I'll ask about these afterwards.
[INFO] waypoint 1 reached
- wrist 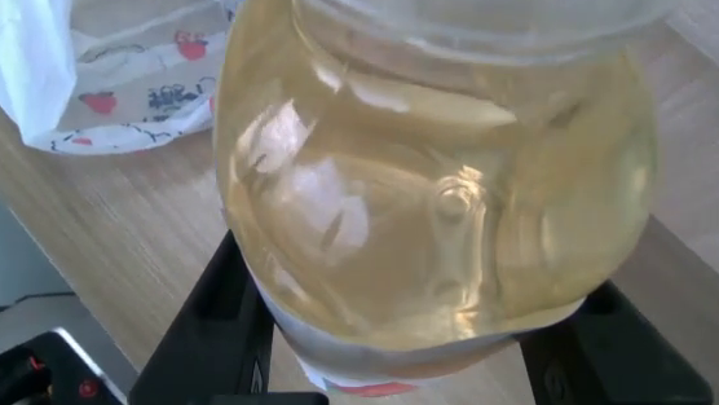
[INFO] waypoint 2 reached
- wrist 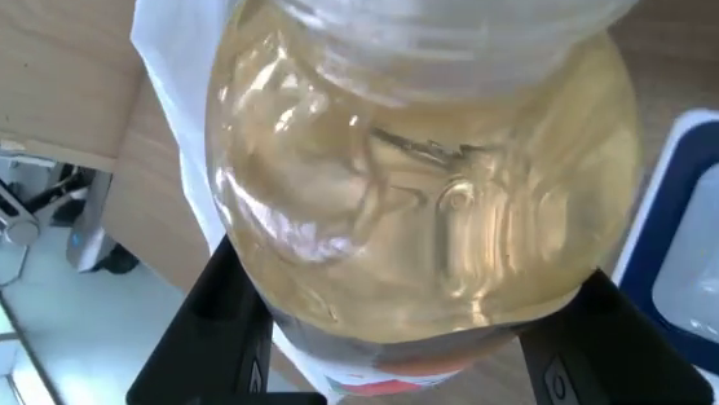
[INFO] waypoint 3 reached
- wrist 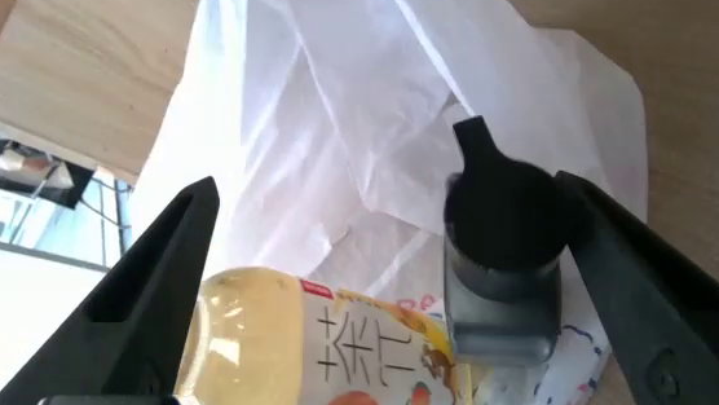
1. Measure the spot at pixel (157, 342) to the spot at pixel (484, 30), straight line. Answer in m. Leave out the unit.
0.166
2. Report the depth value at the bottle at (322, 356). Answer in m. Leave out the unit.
0.148
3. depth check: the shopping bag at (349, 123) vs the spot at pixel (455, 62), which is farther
shopping bag at (349, 123)
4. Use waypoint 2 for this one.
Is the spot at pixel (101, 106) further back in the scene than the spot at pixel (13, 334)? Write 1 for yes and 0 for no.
0
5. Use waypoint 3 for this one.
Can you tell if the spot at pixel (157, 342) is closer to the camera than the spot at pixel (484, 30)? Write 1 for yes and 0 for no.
1
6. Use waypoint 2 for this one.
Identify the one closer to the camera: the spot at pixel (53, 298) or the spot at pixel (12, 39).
spot at pixel (12, 39)
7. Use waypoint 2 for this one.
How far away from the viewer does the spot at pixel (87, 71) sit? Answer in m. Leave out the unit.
0.504
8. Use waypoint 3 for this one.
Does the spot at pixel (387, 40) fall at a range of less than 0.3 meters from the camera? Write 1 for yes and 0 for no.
1
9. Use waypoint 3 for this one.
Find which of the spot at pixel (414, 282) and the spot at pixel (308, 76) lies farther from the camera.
spot at pixel (414, 282)
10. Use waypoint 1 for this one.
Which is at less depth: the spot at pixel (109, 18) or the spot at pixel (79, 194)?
spot at pixel (79, 194)
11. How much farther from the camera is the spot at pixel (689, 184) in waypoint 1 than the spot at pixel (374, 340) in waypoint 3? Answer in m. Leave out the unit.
0.240
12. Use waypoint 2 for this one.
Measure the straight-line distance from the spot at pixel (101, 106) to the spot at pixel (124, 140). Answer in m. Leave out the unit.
0.053
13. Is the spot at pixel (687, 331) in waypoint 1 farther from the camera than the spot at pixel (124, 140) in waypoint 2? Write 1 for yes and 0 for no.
0
